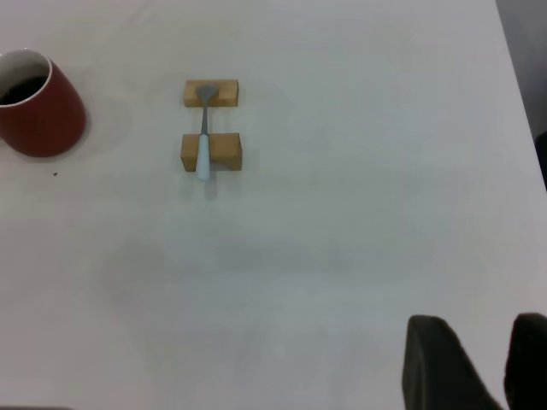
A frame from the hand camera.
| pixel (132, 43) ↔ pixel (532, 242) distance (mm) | 518 |
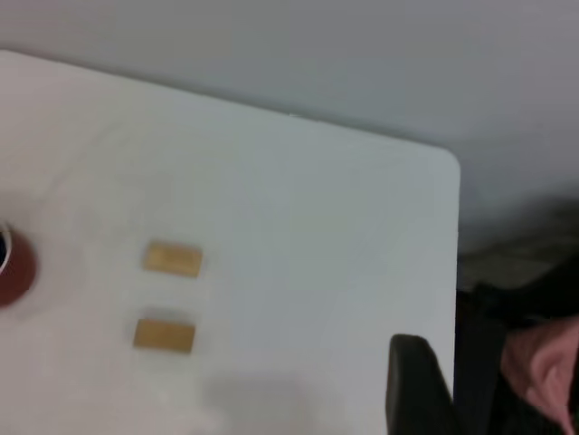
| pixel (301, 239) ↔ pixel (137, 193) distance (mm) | 210 |
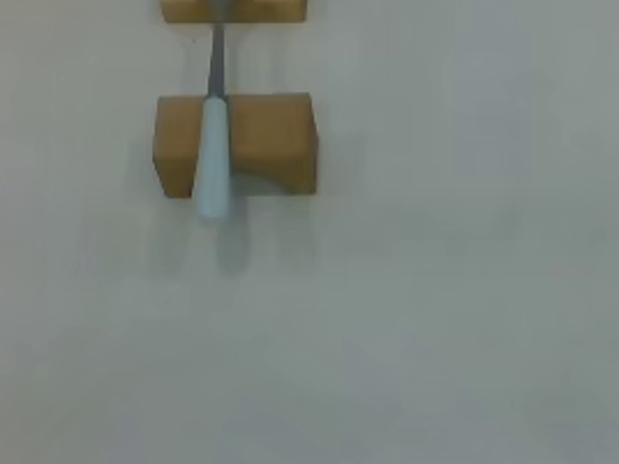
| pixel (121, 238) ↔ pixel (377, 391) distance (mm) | 123 |
